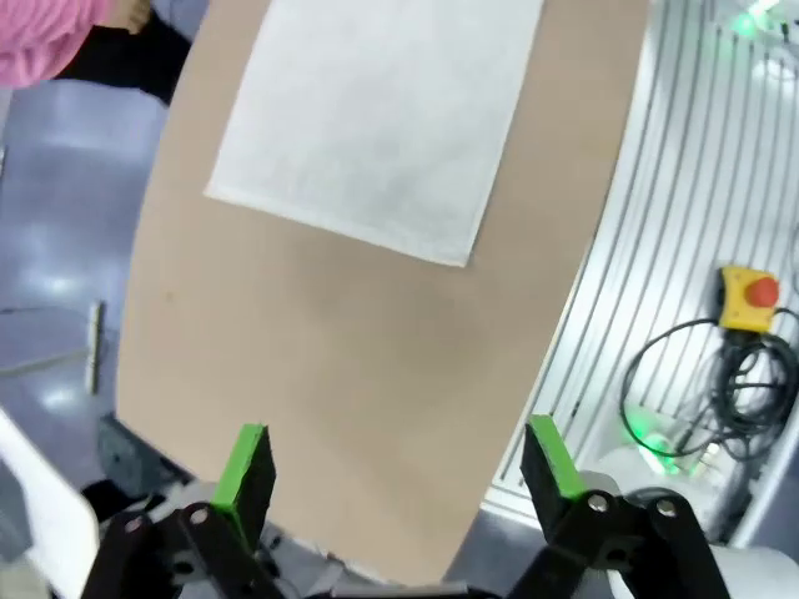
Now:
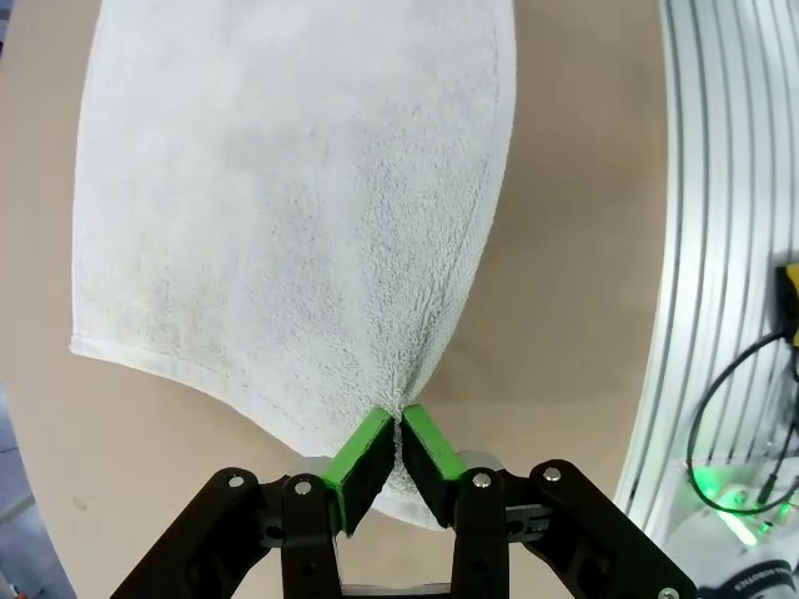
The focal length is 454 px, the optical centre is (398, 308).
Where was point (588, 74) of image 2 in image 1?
[579, 96]
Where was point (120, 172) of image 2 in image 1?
[301, 83]
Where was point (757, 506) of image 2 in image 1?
[673, 452]
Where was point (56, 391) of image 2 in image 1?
[195, 209]
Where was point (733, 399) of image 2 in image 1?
[666, 361]
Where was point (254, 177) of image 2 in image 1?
[386, 106]
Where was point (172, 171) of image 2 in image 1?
[337, 92]
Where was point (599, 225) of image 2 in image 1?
[565, 176]
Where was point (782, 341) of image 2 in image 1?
[714, 327]
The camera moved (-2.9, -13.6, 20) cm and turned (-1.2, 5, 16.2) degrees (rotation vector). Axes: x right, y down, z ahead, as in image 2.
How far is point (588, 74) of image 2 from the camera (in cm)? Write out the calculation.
Match in image 1: (579, 96)
Lens distortion: too large to triangulate
Depth ~ 22.9 cm
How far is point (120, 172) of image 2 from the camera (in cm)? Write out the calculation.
Match in image 1: (301, 83)
Lens distortion: too large to triangulate
Depth ~ 28.4 cm
